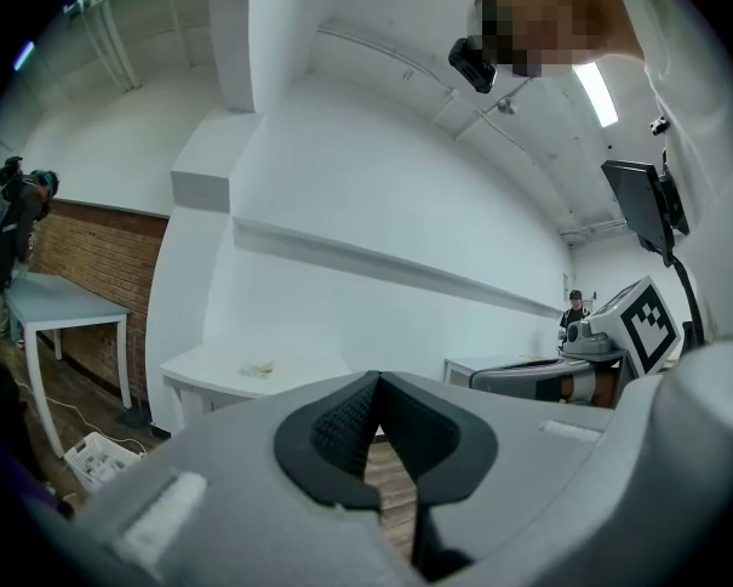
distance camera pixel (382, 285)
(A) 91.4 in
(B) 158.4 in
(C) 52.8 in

C

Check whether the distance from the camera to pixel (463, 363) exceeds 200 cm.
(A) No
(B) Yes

A

